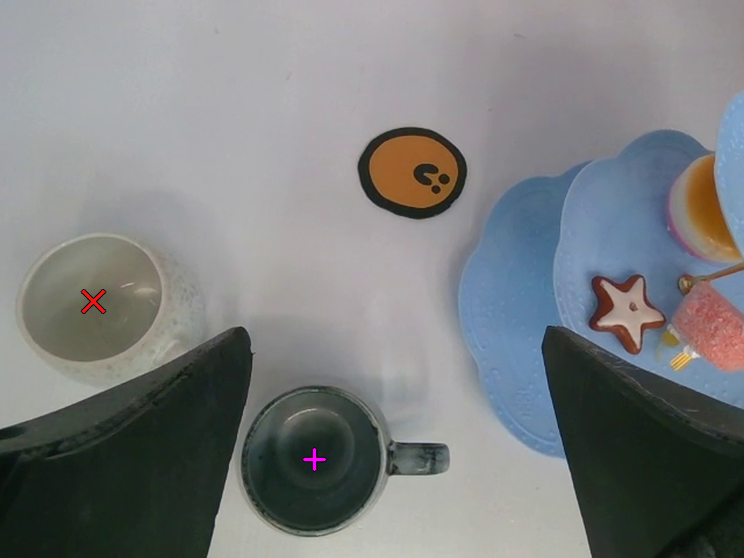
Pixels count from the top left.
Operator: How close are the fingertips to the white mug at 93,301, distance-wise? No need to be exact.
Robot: around 274 mm
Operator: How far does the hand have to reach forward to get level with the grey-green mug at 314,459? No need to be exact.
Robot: around 43 mm
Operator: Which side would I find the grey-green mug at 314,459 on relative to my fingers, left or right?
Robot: left
